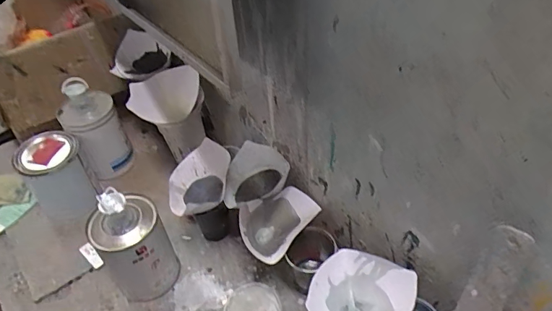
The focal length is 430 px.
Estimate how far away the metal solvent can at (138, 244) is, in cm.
62.8
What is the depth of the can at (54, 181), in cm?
76.8
